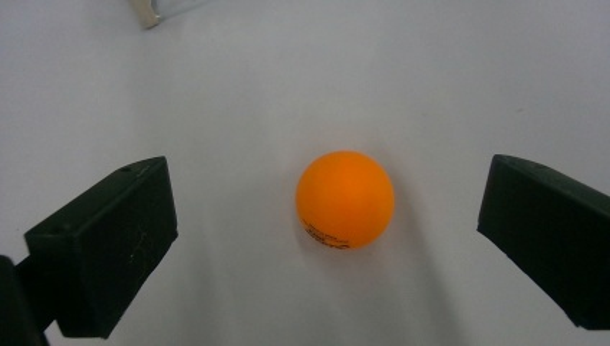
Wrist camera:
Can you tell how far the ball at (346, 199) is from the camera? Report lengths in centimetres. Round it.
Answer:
Depth: 11 centimetres.
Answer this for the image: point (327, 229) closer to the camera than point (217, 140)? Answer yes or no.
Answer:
Yes
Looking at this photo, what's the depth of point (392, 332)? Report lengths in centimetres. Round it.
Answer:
I'd say 13 centimetres.
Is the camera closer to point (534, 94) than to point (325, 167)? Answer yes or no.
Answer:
No
